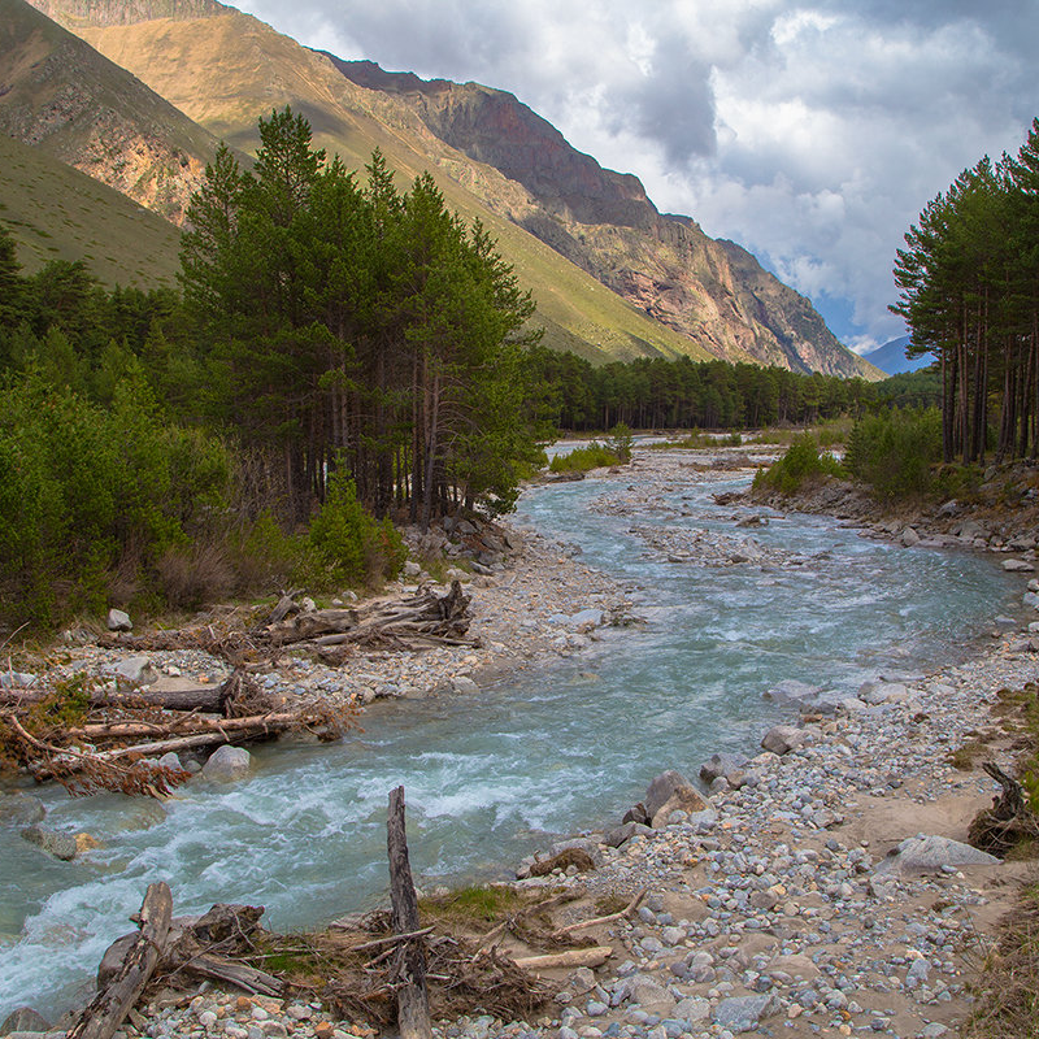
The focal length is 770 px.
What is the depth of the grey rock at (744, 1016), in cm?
457.0
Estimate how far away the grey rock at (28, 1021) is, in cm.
490.6
